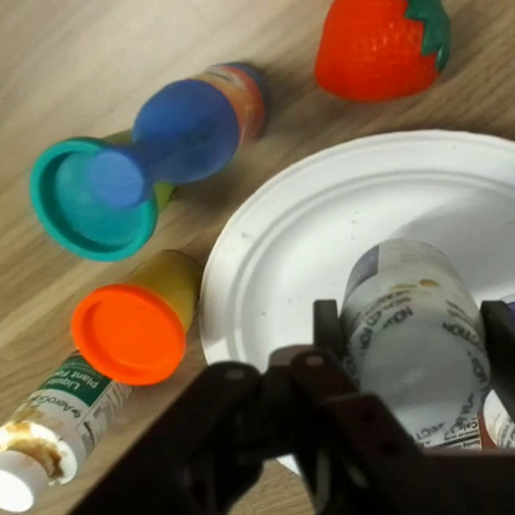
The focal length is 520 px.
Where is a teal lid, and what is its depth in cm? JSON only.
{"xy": [101, 231], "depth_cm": 21.7}
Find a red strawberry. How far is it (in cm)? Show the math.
Pixel: (385, 43)
Opposite edges: (319, 50), (448, 50)
Size in the image = 448 − 319 = 129 px
True size ≈ 4.5 cm
Distance from the camera = focal length × true size / size in the image = 520 × 4.5 / 129 = 18.1 cm
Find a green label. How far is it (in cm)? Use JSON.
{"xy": [76, 380], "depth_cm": 26.7}
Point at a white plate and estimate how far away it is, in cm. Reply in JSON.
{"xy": [458, 190], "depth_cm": 22.9}
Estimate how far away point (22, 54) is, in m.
0.241
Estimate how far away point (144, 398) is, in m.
0.326
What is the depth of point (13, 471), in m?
0.228
